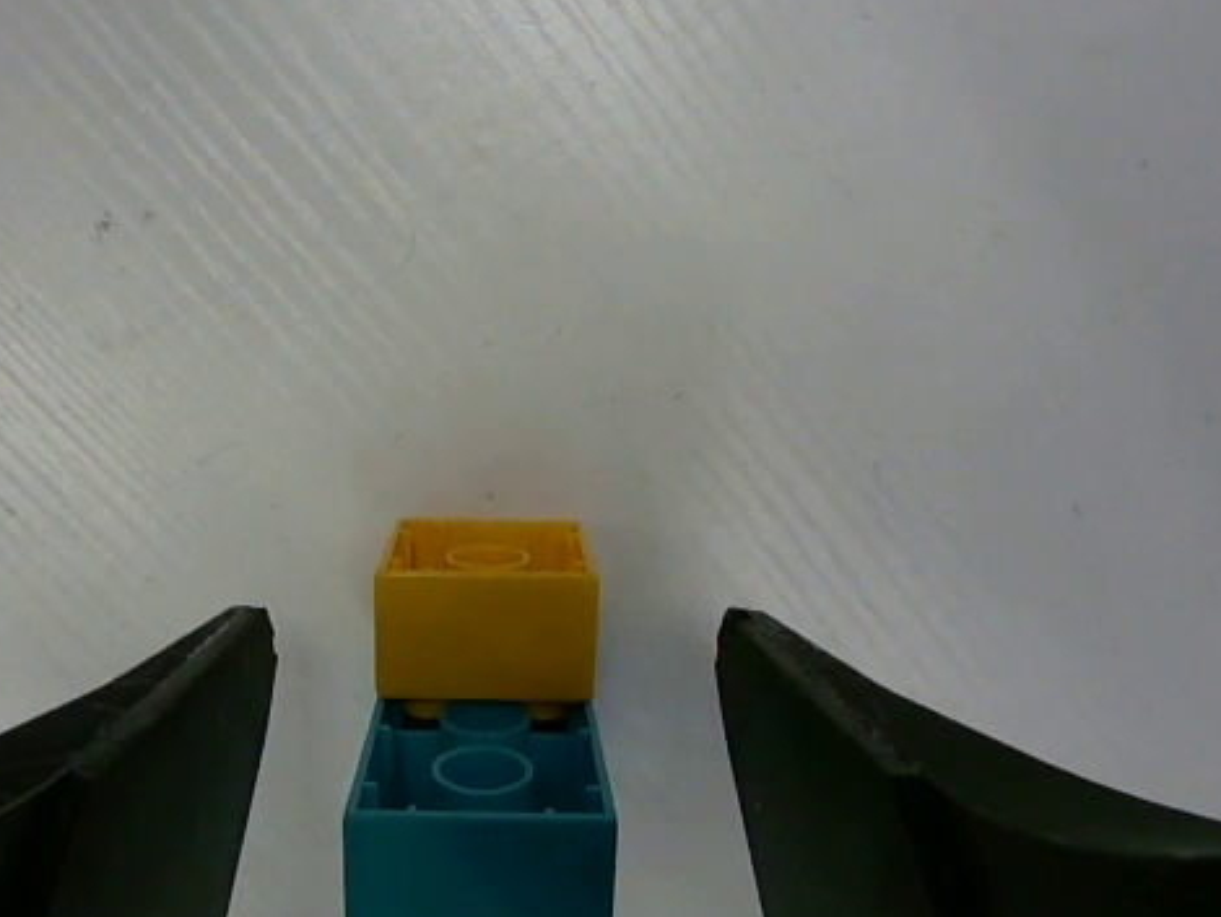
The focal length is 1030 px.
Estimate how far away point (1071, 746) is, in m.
0.18
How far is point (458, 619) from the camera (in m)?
0.14
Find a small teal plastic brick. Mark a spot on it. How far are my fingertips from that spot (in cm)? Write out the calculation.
Where the fingertips would meet: pixel (490, 630), depth ≈ 14.9 cm
Small teal plastic brick: pixel (479, 816), depth ≈ 11.8 cm
Ahead = object depth - fingertip depth = 11.8 - 14.9 = -3.1 cm
Right of the fingertips ≈ -0.1 cm
Down from the fingertips ≈ 1.7 cm
Distance = sqrt(ahead^2 + right^2 + down^2) = sqrt((-3.1)^2 + (-0.1)^2 + 1.7^2) = 3.5 cm
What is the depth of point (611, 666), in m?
0.18
